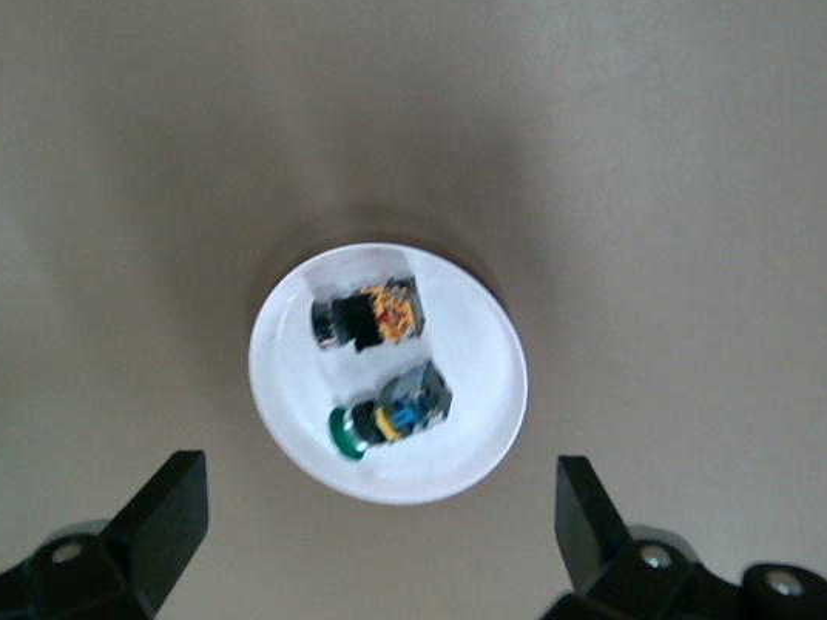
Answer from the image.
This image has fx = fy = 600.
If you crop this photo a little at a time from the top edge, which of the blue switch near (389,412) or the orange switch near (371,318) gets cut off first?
The orange switch
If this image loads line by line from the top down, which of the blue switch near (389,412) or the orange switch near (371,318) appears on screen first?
The orange switch
